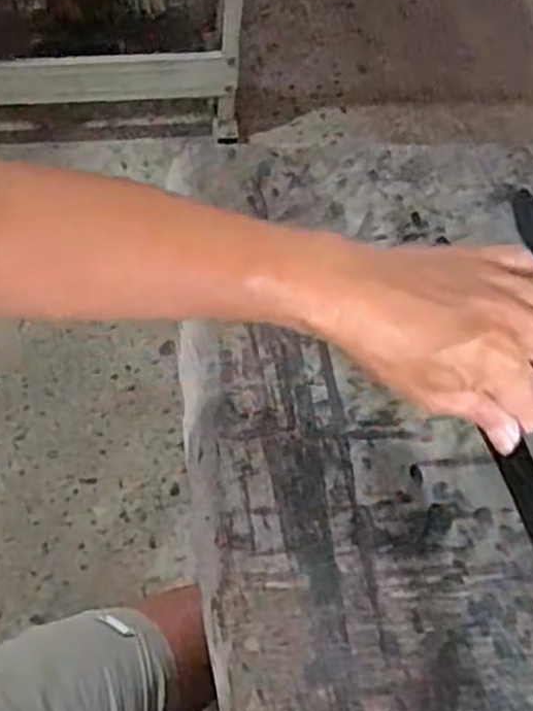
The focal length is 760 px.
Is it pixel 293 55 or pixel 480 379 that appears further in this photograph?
pixel 293 55

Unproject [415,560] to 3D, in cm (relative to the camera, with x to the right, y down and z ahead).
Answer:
(8.3, 11.3, 46.7)

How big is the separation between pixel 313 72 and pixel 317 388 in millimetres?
1705

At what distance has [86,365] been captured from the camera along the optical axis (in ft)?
4.561

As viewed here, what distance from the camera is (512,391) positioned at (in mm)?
384

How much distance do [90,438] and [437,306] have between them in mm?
1037

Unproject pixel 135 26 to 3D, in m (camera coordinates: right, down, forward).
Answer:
(-0.371, -0.938, 2.034)

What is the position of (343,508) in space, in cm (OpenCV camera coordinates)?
(4.3, 8.7, 47.3)

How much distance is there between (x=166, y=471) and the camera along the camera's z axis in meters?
1.298

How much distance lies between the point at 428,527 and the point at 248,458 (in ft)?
0.365

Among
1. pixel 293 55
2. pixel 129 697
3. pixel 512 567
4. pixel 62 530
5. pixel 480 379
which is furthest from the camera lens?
pixel 293 55

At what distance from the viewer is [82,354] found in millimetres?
1400

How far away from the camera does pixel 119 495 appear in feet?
4.172

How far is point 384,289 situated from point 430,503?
0.544 feet

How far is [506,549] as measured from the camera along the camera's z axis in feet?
1.577

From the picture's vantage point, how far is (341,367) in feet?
1.706

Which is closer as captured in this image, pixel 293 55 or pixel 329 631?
pixel 329 631

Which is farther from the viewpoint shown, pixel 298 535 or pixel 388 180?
pixel 388 180

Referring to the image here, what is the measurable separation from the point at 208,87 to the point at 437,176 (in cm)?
108.5

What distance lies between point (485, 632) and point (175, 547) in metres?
0.828

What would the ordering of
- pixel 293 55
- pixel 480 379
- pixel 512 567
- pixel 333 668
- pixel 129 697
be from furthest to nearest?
1. pixel 293 55
2. pixel 129 697
3. pixel 512 567
4. pixel 333 668
5. pixel 480 379

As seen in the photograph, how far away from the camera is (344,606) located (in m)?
0.446

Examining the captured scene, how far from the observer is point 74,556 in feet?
3.971
